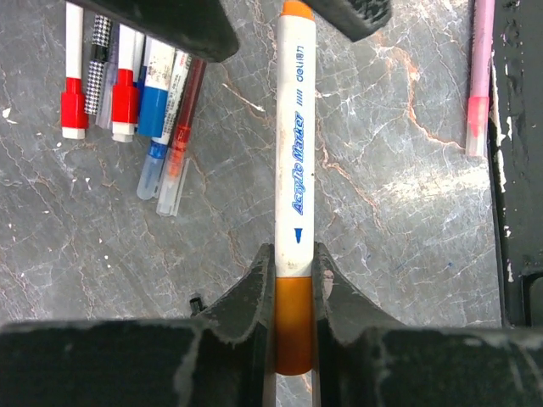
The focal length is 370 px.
Q: How distant is the point at (424,211) from the point at (97,242) (cm)? A rough figure will do. Return JSON.
A: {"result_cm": 25}
Q: Using depth, how far is the point at (79,235) from the point at (225,41) (cm)? A rough figure will do. Return JSON.
A: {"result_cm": 22}
Q: How far does the point at (145,265) sit from the point at (131,88) (cm)? A rough figure will do. Return JSON.
A: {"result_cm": 13}
Q: When you look at this photo, can you tell me which of the two, the point at (145,265) or the point at (225,41), is positioned farther away from the camera that took it? Return JSON.
A: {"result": "point at (145,265)"}
Q: Need depth of the point at (97,242) from the camera. Answer in cm. A rough figure will do. Return JSON.
A: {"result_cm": 29}
Q: Find the depth of the point at (424,211). Answer in cm. A rough figure will do. Return JSON.
A: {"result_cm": 25}
Q: Guess how far the point at (79,235) is from the lens. Answer in cm. A rough figure will do. Return JSON.
A: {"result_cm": 29}
Q: How far from the camera would you say the point at (117,247) is (cm)? A rough figure will do. Return JSON.
A: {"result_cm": 29}
